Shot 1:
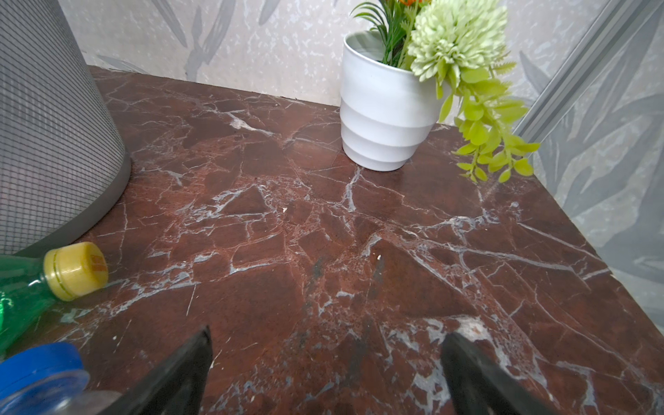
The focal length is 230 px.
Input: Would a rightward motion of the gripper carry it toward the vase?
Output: Yes.
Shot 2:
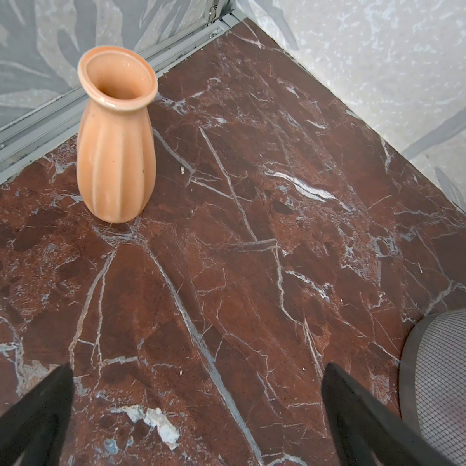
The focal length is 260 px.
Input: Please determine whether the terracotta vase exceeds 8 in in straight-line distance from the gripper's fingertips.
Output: No.
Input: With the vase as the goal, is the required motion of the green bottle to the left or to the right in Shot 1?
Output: Right.
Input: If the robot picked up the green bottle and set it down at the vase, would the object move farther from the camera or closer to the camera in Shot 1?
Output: Farther.
